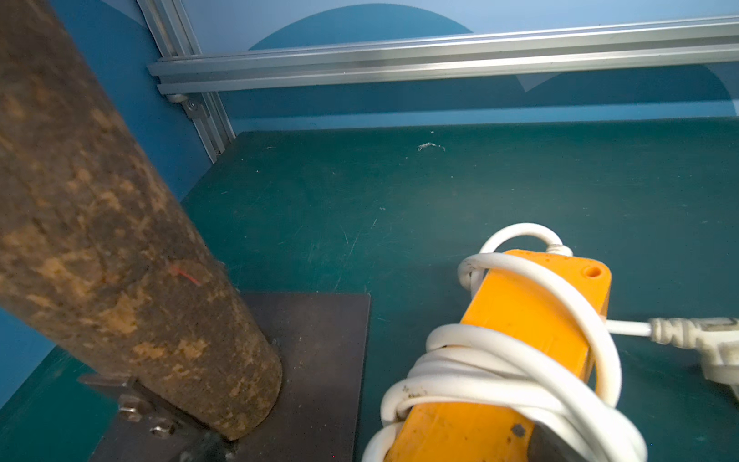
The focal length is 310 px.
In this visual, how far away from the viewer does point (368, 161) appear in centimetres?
33.1

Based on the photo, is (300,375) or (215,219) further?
(215,219)

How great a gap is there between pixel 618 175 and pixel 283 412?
1.064 ft

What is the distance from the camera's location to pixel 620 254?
0.706 ft

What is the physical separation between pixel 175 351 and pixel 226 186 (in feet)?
0.816

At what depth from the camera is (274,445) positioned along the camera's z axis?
14.4cm

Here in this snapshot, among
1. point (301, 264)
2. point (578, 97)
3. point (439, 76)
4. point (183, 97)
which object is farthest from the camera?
point (183, 97)

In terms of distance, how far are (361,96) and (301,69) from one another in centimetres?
7.9

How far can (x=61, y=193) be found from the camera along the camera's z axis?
0.239ft

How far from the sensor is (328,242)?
0.819 ft

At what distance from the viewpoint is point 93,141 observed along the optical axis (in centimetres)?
7.8

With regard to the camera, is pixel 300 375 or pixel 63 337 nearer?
pixel 63 337

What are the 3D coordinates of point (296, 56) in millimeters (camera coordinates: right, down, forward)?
(-77, -170, 339)

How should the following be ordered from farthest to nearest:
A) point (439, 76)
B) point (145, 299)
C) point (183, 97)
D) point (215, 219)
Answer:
1. point (183, 97)
2. point (439, 76)
3. point (215, 219)
4. point (145, 299)

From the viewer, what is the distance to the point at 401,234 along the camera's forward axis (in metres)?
0.248

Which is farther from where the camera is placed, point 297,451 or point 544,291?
point 297,451

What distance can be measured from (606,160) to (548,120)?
10.2 cm

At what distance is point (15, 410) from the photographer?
6.77 inches

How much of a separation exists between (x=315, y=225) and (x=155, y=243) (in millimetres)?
174

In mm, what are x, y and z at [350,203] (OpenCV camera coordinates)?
(-18, -22, 283)

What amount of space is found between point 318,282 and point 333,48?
24.1 centimetres

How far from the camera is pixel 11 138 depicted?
6.5 cm

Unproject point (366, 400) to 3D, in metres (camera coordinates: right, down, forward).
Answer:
(-0.002, 0.086, 0.159)
